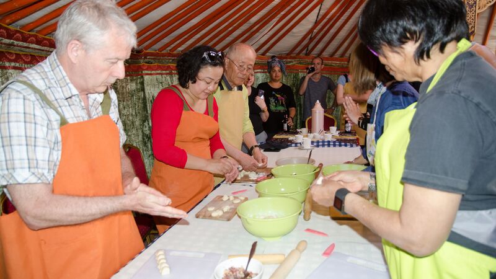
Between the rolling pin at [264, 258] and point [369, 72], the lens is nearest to the rolling pin at [264, 258].
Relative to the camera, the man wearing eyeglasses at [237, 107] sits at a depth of 3.06 m.
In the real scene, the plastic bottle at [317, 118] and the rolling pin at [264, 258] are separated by 2.49 m, point to point.
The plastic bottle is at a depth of 3.97 m.
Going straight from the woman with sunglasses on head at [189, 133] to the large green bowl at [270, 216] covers 0.87 m.
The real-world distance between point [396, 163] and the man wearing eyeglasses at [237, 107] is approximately 1.80 m.
